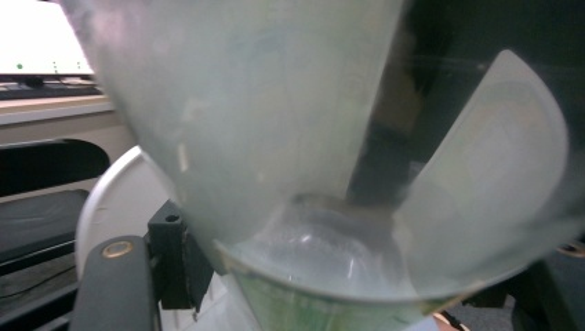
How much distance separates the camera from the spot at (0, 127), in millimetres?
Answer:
1194 millimetres from the camera.
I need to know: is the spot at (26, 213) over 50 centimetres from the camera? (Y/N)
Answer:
Y
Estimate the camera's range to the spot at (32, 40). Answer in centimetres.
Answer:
Maybe 139.0 centimetres.
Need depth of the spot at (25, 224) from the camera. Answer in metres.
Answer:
1.003 metres, roughly.
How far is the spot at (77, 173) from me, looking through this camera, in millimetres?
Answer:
Around 932 millimetres.
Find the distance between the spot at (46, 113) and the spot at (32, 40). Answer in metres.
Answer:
Just about 0.396 metres.
